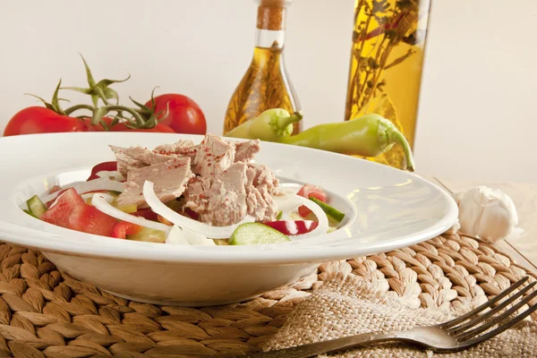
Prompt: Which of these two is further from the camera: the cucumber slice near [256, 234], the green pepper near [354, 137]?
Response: the green pepper

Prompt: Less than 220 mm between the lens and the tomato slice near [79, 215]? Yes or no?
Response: no

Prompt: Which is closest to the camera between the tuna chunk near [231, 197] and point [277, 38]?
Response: the tuna chunk near [231, 197]

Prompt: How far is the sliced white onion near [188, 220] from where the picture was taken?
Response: 510 mm

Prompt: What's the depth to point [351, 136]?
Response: 738 mm

